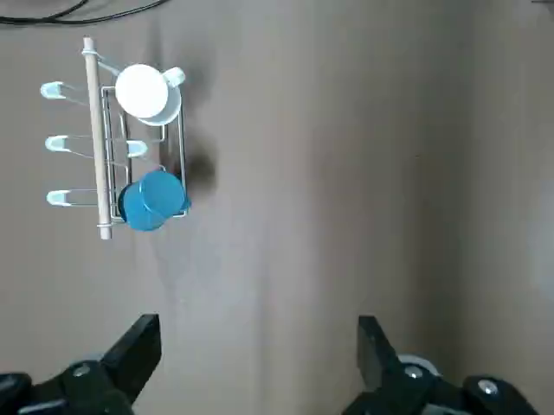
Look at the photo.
gap between jaw tips and the white cup @ column 147, row 92?
Answer: Looks like 0.373 m.
